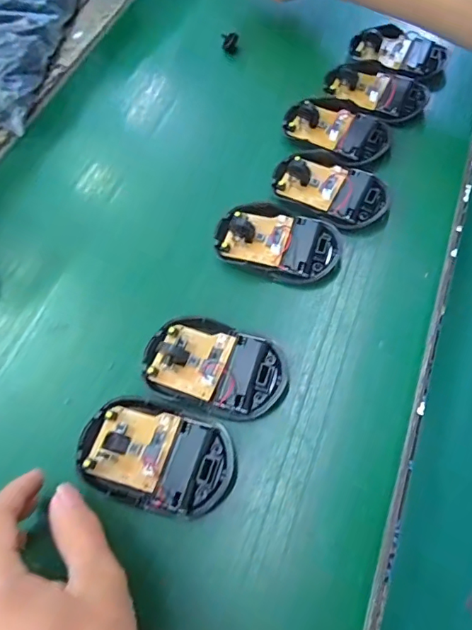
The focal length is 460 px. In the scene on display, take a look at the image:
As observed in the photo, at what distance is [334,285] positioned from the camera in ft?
1.101

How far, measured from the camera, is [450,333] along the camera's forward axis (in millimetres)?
309

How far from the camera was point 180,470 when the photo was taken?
0.956 feet

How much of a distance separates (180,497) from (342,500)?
0.313 ft

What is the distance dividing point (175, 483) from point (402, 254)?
0.222m

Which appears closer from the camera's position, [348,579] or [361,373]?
[348,579]

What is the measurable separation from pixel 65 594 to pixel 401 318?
0.804ft

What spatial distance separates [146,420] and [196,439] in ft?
0.123

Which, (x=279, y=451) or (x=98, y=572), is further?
(x=279, y=451)

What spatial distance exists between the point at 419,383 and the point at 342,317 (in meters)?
0.068

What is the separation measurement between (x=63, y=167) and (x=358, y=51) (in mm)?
326

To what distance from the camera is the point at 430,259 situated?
0.336 meters

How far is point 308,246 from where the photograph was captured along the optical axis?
33.5cm

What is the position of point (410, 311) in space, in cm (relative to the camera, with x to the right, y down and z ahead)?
(12.9, -0.3, 32.2)

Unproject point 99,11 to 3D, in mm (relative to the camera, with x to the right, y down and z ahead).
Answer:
(-151, -344, 517)

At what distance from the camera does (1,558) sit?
23.4 cm

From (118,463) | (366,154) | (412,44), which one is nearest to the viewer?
(118,463)

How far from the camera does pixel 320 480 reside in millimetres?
287

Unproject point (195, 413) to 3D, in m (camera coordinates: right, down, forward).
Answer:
(-0.023, 0.062, 0.310)

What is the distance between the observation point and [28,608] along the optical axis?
220 mm

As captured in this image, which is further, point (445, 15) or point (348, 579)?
point (445, 15)

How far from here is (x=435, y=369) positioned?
0.994 ft

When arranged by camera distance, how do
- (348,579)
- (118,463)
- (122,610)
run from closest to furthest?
(122,610) → (348,579) → (118,463)
